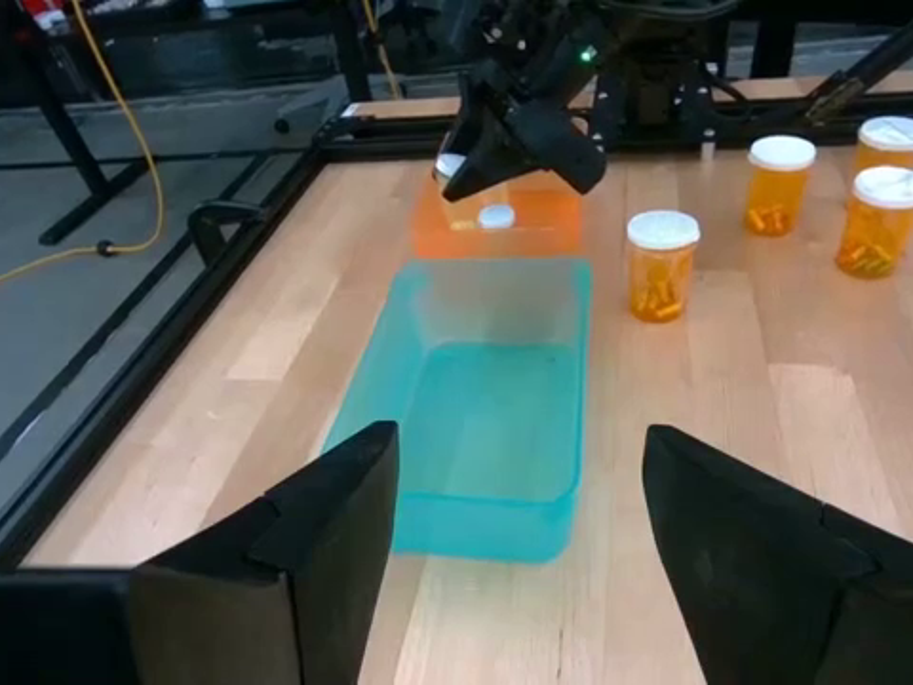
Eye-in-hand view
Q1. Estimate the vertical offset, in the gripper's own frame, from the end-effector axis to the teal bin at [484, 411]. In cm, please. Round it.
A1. 12 cm down.

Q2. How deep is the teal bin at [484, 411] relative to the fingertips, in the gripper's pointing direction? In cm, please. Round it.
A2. About 26 cm.

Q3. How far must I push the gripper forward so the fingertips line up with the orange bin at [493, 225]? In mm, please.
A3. About 353 mm.

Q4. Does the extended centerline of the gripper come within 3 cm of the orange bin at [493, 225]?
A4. Yep.

